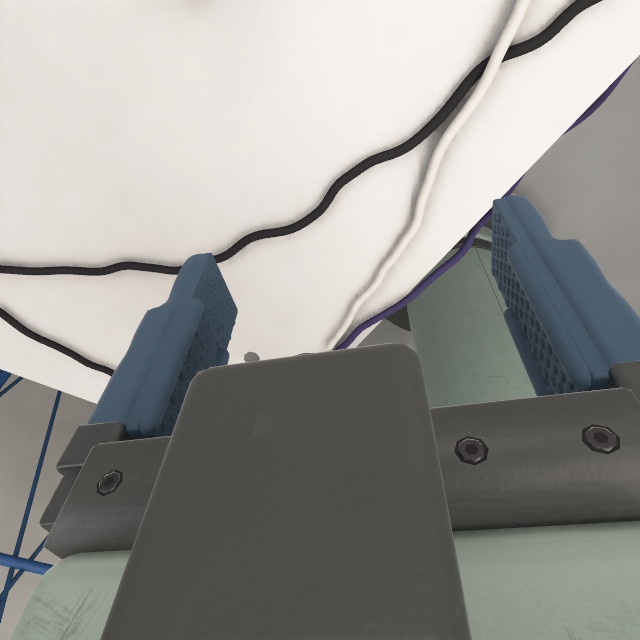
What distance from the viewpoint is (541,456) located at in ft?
0.206

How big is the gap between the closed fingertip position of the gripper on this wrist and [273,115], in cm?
18.7

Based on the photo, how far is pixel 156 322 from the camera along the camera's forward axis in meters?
0.128

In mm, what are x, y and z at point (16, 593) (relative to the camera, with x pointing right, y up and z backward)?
(-828, -746, -1202)

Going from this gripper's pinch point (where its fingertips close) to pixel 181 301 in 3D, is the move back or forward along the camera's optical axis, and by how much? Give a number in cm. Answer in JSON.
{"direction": "back", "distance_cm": 2.1}

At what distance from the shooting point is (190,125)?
0.303 meters

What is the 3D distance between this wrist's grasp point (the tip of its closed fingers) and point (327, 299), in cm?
24.1

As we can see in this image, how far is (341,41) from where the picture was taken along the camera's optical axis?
0.267 metres

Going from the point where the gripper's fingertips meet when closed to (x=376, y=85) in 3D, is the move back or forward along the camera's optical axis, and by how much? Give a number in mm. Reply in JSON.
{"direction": "forward", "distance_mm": 125}

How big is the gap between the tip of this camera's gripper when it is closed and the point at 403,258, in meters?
0.219

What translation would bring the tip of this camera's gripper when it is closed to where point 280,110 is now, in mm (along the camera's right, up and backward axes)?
(-38, 119, -138)

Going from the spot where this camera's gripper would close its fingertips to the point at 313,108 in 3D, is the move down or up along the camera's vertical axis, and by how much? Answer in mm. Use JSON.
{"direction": "up", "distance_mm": 119}

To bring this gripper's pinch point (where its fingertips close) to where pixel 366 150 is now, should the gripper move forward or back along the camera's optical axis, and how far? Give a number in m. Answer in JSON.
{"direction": "forward", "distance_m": 0.153}

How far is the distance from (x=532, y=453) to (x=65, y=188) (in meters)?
0.375

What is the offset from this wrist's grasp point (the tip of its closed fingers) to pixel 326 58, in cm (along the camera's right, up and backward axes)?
(-0.7, 14.1, -11.7)

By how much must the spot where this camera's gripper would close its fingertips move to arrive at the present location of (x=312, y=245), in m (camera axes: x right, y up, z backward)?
(-0.017, 0.040, -0.205)

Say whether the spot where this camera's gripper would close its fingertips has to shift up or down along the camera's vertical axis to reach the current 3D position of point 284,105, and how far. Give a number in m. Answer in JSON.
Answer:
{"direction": "up", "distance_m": 0.121}

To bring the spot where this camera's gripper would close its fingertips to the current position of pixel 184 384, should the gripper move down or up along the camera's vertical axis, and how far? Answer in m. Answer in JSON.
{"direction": "down", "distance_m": 0.039}

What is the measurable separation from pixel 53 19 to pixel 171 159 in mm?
100

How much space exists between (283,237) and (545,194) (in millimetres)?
972
